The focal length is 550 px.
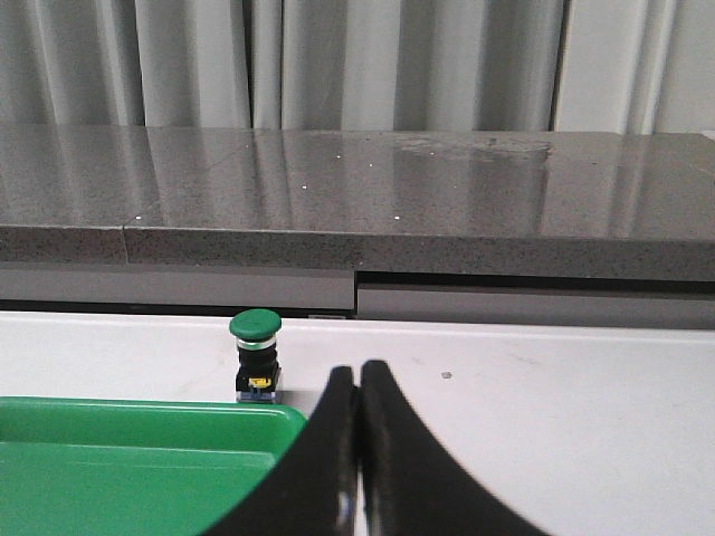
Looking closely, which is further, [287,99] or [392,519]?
[287,99]

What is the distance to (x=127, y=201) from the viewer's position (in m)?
0.620

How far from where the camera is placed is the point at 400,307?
56.5cm

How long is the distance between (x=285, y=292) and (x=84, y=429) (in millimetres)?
228

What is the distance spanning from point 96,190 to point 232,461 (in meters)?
0.425

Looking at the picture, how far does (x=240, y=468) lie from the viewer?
374mm

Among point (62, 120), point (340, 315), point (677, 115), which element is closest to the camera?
point (340, 315)

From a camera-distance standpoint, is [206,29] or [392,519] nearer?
[392,519]

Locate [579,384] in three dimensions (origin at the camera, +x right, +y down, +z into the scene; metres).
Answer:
(0.188, 0.108, 0.463)

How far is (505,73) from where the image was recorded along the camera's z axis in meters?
1.084

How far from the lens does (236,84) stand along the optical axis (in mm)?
1092

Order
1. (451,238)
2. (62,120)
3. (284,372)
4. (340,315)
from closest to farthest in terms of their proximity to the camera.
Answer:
(284,372) < (451,238) < (340,315) < (62,120)

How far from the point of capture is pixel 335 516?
2.52 inches

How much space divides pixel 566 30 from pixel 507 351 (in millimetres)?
764

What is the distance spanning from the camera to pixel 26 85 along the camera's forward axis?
113.6cm

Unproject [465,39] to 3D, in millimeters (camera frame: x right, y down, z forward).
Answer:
(212, -410, 1054)

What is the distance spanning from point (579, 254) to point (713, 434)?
0.179 m

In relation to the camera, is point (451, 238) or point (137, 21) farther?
point (137, 21)

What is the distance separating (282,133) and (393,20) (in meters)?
0.295

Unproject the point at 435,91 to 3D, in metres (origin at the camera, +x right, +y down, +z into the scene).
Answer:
(0.165, -0.334, 1.121)

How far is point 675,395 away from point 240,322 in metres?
0.352

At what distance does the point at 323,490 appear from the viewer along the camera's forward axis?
0.070 metres

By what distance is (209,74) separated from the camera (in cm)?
109.5
